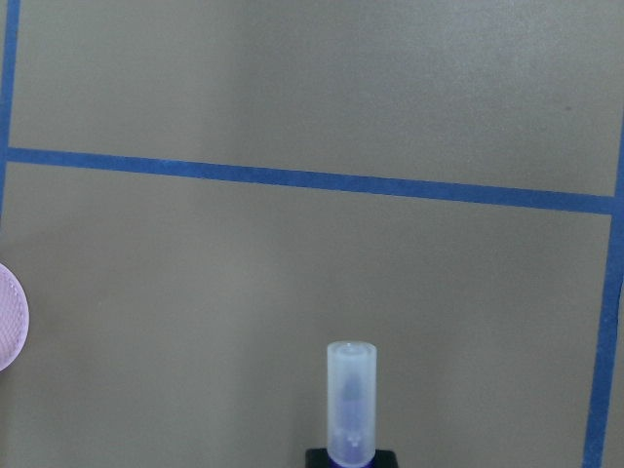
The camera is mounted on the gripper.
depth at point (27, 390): 31cm
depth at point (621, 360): 25cm
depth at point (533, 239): 25cm
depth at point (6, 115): 31cm
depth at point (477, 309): 26cm
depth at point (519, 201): 25cm
